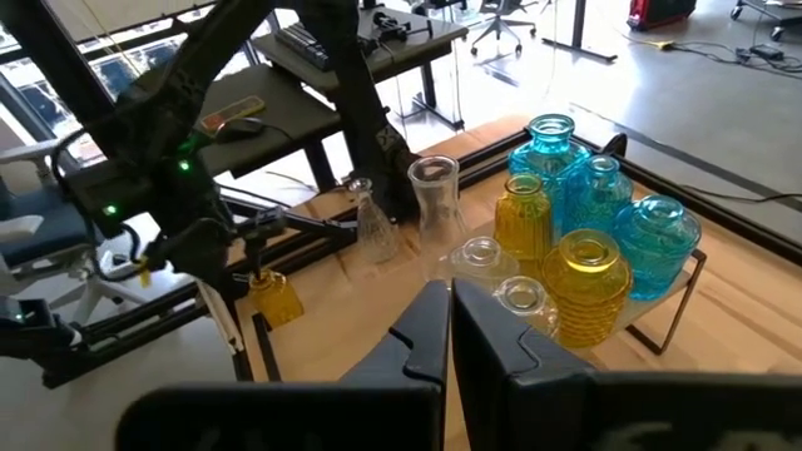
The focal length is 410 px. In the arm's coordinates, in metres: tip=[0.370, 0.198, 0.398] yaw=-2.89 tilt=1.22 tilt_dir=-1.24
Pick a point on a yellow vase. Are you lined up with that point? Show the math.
Yellow vase: pixel (585, 268)
Where the gripper would land if lowered vertically: below the image
Error right in the image ≈ 0.093 m
Error up in the image ≈ 0.148 m
Image right, in the arm's axes = (cos(yaw), sin(yaw)) = (cos(-2.89), sin(-2.89)) = (-0.969, -0.249)
Image up, in the arm's axes = (-sin(yaw), cos(yaw)) = (0.249, -0.969)
Move = error right · image right + error up · image up = 0.093 · (-0.969, -0.249) + 0.148 · (0.249, -0.969) = (-0.053, -0.167) m
Target = tip + move = (0.370, 0.198) + (-0.053, -0.167) = (0.317, 0.031) m
Length of the move = √((-0.053)² + (-0.167)²) = 0.175 m
Lined up (within 0.02 m)? 0.175 ≥ 0.02, so no
